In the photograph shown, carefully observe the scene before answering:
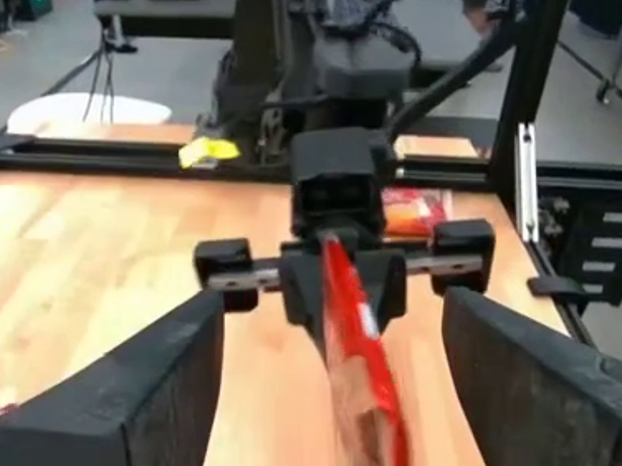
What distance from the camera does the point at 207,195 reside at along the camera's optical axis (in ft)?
2.33

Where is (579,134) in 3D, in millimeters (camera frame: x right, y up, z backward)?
(1450, 533, -2934)

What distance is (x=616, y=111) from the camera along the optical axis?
3228 millimetres

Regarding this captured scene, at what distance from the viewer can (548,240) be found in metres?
0.80

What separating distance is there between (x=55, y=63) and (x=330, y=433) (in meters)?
3.91

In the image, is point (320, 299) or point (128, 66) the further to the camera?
point (128, 66)

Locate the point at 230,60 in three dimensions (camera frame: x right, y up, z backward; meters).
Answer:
(-0.099, 0.212, -0.648)

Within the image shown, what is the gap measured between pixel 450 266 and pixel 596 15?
4.88 m

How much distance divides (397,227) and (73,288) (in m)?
0.37

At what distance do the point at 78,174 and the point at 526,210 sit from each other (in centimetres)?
59.9

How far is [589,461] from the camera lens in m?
0.07

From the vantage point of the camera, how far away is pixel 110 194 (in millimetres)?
702

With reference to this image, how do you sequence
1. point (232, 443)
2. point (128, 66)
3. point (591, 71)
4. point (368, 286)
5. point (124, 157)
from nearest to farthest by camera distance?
point (368, 286)
point (232, 443)
point (124, 157)
point (128, 66)
point (591, 71)

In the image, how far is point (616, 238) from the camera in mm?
769

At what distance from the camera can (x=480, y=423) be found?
0.303ft

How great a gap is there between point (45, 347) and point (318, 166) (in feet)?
1.09

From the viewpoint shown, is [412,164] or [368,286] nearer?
[368,286]

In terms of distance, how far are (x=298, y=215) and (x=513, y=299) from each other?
1.079 ft

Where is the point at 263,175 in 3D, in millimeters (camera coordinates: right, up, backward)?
(-66, 79, -742)

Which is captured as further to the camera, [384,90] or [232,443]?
[232,443]

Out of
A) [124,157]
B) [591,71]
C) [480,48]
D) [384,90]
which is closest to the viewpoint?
[384,90]

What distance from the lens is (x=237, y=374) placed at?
18.41 inches

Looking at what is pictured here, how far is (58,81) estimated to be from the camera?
10.870 feet
